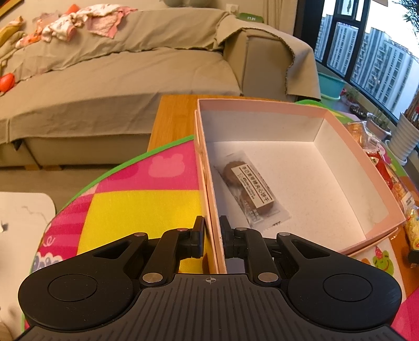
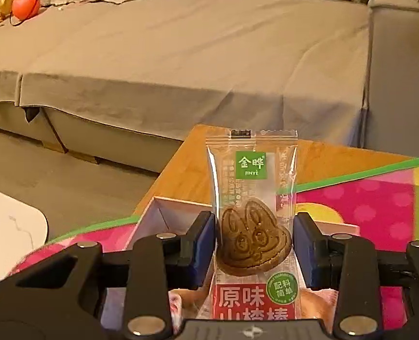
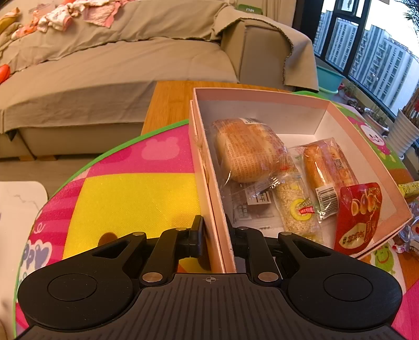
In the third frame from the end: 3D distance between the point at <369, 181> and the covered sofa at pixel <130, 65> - 36.6 inches
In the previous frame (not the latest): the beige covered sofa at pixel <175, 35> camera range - 38.9 inches
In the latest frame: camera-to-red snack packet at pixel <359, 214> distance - 5.7 inches
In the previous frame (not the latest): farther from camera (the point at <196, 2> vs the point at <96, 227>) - the point at <196, 2>
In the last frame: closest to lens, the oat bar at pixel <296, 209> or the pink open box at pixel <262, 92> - the oat bar
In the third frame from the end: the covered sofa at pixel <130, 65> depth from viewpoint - 29.1 inches
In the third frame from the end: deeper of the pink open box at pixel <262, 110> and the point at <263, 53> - the point at <263, 53>
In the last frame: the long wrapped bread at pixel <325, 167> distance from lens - 7.4 inches
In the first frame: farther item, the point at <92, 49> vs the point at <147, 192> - the point at <92, 49>
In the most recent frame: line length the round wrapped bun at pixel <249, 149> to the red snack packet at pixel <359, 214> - 5.0 inches
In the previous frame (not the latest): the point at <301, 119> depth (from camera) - 29.5 inches
